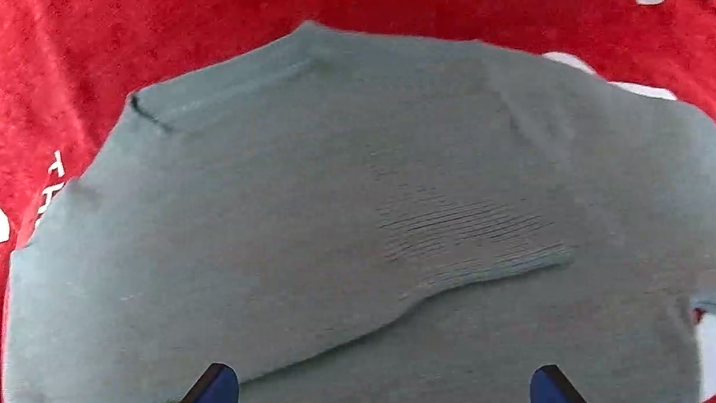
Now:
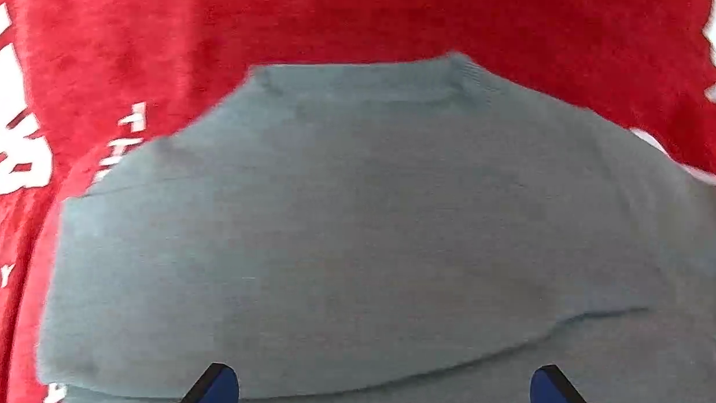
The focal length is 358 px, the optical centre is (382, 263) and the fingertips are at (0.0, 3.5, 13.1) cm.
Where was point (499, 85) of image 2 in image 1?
[360, 43]
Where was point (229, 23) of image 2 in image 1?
[93, 64]
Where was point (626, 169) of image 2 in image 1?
[531, 102]
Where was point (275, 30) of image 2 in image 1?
[133, 57]
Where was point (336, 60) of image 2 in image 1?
[194, 67]
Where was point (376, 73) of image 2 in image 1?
[233, 67]
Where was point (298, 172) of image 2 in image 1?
[185, 182]
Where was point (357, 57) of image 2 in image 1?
[213, 58]
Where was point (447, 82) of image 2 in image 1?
[307, 55]
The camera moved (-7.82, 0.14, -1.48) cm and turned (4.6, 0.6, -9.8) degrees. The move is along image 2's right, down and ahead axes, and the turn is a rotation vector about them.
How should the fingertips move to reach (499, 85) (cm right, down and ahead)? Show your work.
Same point in image 1: (360, 43)
Lens distortion: too large to triangulate
Depth ≈ 23.9 cm
Right of the camera ≈ 9.0 cm
Down from the camera ≈ -13.6 cm
From the fingertips = (right, down, depth) - fingertips = (9.0, -13.6, 23.9) - (0.0, 3.5, 13.1) = (9.0, -17.1, 10.8) cm
Between the fingers? no
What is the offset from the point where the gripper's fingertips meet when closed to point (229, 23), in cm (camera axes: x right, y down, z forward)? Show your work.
Same point in image 1: (93, 64)
Lens distortion: too large to triangulate
Depth ≈ 19.2 cm
Right of the camera ≈ -10.7 cm
Down from the camera ≈ -16.8 cm
From the fingertips = (right, down, depth) - fingertips = (-10.7, -16.8, 19.2) - (0.0, 3.5, 13.1) = (-10.7, -20.3, 6.1) cm
Between the fingers? no
